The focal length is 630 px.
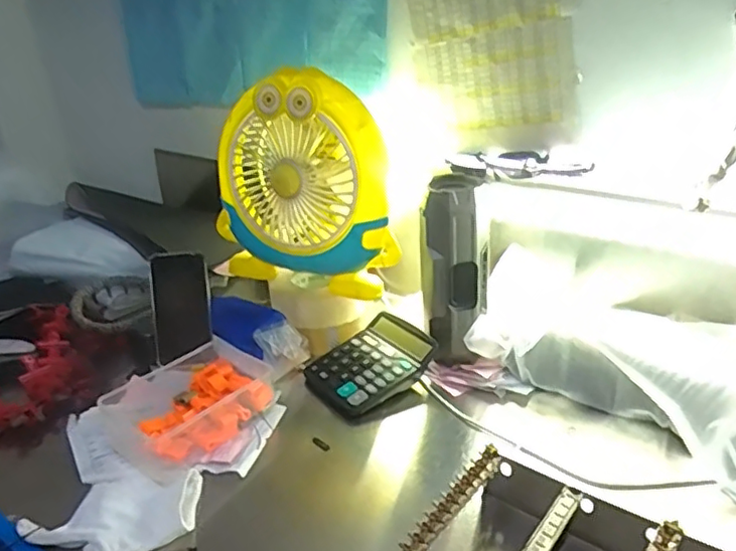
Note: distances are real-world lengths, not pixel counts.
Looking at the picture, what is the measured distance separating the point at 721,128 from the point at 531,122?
20.8 cm

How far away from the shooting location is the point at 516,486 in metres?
0.627

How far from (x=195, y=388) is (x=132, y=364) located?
114 millimetres

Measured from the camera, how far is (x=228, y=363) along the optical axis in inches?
31.47

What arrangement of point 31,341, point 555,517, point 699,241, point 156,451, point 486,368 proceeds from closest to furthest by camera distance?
point 555,517
point 156,451
point 699,241
point 486,368
point 31,341

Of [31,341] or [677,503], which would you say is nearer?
[677,503]

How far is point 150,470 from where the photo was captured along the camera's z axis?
645mm

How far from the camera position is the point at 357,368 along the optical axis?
0.789m

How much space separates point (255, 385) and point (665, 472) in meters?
0.463

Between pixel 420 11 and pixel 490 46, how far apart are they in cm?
11.0

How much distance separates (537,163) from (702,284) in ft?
0.765

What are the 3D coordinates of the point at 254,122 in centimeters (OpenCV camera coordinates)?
(-15.2, -20.4, 82.9)

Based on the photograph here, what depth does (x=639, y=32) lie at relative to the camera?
0.672 metres

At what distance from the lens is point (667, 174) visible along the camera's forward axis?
27.68 inches

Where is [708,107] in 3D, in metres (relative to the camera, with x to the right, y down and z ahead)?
(0.342, -0.170, 0.649)

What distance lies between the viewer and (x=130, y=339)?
32.47 inches

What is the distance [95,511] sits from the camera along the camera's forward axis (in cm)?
59.6

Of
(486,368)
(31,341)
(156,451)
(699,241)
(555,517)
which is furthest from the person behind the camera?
(31,341)

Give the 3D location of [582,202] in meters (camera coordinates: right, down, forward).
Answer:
(0.261, -0.089, 0.779)

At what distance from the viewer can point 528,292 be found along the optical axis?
86.3 cm

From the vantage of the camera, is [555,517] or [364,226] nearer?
[555,517]

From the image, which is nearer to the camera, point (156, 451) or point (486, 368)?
point (156, 451)

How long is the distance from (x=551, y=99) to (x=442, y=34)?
0.549 feet
